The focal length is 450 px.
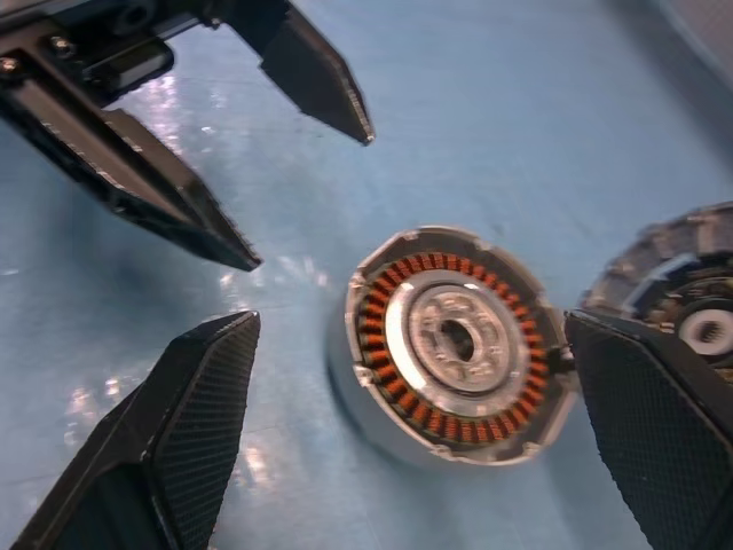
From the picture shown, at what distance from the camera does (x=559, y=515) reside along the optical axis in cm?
18.5

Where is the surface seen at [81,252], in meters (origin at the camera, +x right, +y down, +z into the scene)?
(-0.107, -0.009, 0.171)

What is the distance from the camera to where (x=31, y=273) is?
0.161 meters

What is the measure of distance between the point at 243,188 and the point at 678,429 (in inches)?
7.39

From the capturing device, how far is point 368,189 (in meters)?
0.237

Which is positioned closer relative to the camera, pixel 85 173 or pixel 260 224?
pixel 85 173

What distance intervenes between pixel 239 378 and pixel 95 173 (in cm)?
6.2

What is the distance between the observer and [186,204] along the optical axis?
11.2 cm

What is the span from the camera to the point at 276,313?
18.8 cm

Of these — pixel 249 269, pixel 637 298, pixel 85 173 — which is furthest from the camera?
pixel 637 298

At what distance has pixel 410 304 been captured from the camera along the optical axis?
17.8 centimetres

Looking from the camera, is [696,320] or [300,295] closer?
[696,320]

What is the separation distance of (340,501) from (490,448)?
57 millimetres

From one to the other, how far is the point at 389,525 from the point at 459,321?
80 mm

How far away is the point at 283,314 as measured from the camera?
0.618 ft

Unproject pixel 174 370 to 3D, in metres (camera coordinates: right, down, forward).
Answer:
(-0.031, 0.015, 0.073)

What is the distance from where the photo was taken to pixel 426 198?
249 mm

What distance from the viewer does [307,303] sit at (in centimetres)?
19.4

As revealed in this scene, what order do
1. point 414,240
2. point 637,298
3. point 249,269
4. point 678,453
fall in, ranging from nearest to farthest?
point 678,453
point 249,269
point 637,298
point 414,240

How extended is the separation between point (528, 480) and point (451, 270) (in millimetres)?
92

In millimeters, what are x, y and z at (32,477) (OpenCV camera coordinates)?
(-100, 61, 135)

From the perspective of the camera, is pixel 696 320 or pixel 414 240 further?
pixel 414 240
